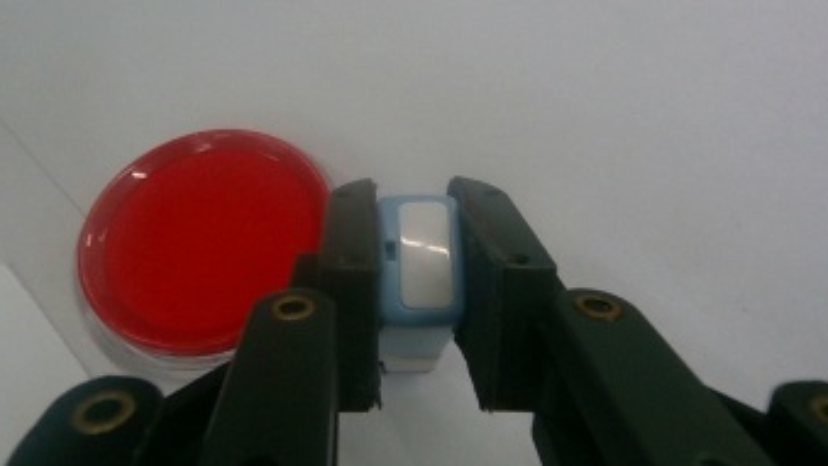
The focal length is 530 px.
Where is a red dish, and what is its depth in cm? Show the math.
Location: (206, 218)
Edge pixels: (115, 333), (277, 140)
Apparent size = sqrt((277 - 115)^2 + (333 - 140)^2) = 252 px
Physical size: about 7.3 cm
Depth = focal length * physical size / apparent size = 530 * 7.3 / 252 = 15.4 cm
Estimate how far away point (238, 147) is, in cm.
17.4
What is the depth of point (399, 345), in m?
0.094
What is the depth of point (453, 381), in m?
0.141
